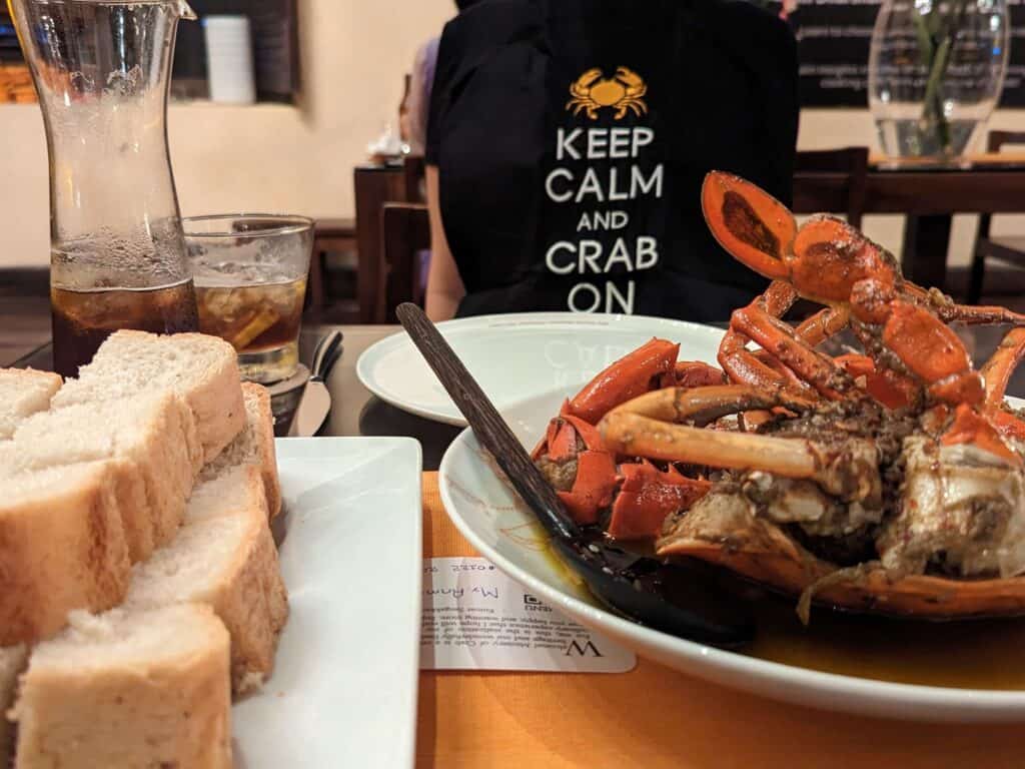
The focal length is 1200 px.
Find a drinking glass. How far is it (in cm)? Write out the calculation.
Location: (253, 286)
Endpoints: (237, 214), (271, 380)
Span in pixels = √((271 − 237)² + (380 − 214)²) = 169 px
Physical span ≈ 10.4 cm
Depth = focal length × physical span ÷ span in pixels = 1200 × 10.4 ÷ 169 = 73.8 cm
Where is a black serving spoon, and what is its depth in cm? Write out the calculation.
Location: (588, 546)
Endpoints: (396, 311), (741, 644)
Span in pixels = √((741 − 396)² + (644 − 311)²) = 479 px
Physical span ≈ 19.8 cm
Depth = focal length × physical span ÷ span in pixels = 1200 × 19.8 ÷ 479 = 49.6 cm
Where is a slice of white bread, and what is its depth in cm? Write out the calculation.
Location: (224, 571)
Endpoints: (206, 483), (247, 690)
Span in pixels = √((247 − 206)² + (690 − 483)²) = 211 px
Physical span ≈ 8.3 cm
Depth = focal length × physical span ÷ span in pixels = 1200 × 8.3 ÷ 211 = 47.2 cm
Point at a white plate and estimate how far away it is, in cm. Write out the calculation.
Location: (519, 355)
Endpoints: (361, 380), (719, 331)
Span in pixels = √((719 − 361)² + (380 − 331)²) = 361 px
Physical span ≈ 22.9 cm
Depth = focal length × physical span ÷ span in pixels = 1200 × 22.9 ÷ 361 = 76.1 cm
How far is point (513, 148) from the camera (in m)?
1.020
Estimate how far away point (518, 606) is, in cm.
51.1
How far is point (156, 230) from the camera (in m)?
0.659
